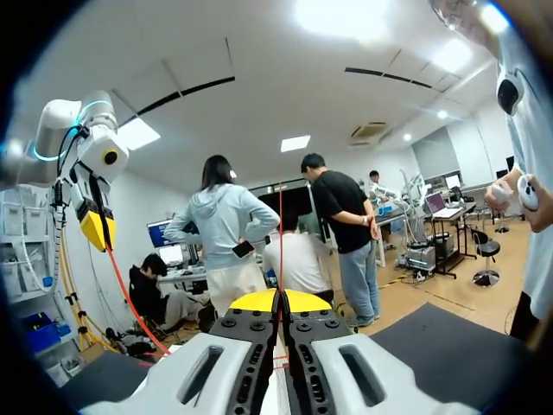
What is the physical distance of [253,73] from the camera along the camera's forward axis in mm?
1457

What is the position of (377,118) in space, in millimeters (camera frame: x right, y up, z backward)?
(1834, 1784, -2801)

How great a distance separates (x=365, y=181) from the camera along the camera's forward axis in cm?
445.3

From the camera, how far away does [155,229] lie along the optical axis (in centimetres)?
207.4

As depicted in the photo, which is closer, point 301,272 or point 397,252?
point 301,272

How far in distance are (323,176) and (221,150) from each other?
99.59 inches

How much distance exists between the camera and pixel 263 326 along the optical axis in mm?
61

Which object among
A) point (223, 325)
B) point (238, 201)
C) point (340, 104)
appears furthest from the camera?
point (340, 104)

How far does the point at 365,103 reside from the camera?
2.297m

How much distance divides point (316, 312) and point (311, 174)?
134.0 centimetres

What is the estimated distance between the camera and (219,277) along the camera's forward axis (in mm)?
842

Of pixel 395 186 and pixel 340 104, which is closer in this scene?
pixel 340 104

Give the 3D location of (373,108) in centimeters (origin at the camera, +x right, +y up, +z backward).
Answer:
(158.1, 175.8, -246.1)

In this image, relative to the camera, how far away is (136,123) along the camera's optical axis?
145.5 cm

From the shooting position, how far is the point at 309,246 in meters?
1.384

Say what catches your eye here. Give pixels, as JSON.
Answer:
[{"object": "band", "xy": [280, 234]}]

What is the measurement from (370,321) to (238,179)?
4800 mm

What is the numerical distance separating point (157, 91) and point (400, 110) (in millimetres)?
3765
